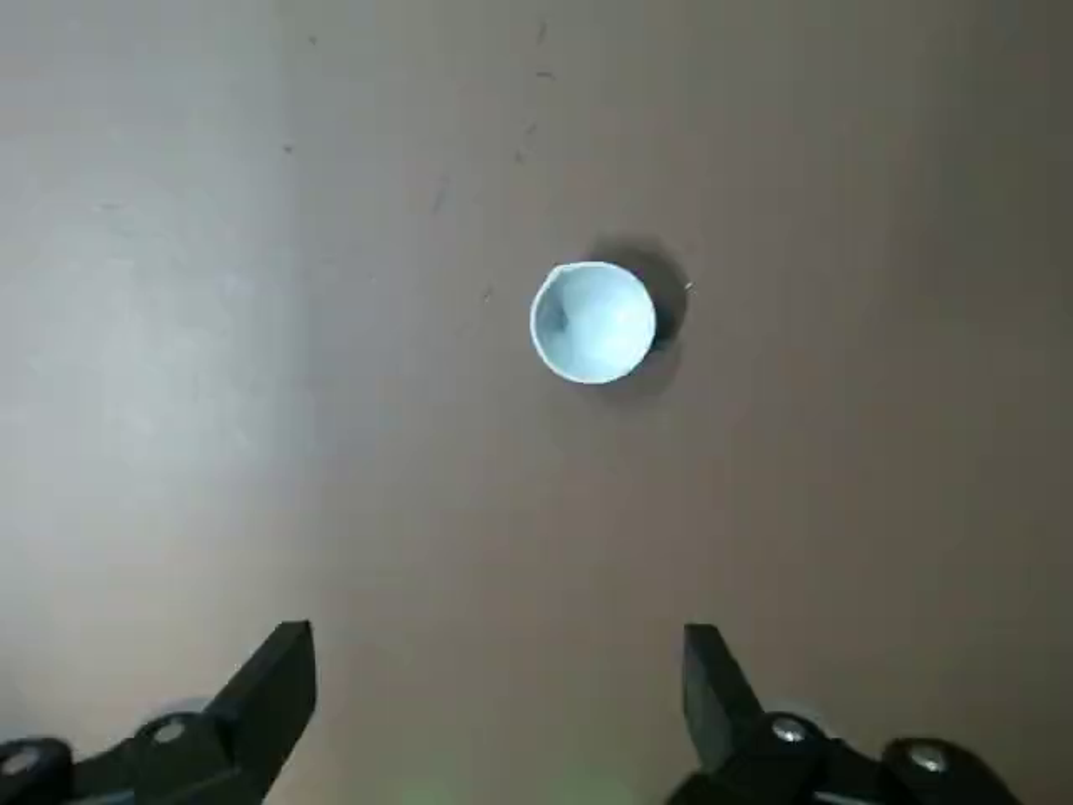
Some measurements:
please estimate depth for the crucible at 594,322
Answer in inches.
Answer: Approx. 14 in.
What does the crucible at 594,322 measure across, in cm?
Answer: Approx. 7 cm.
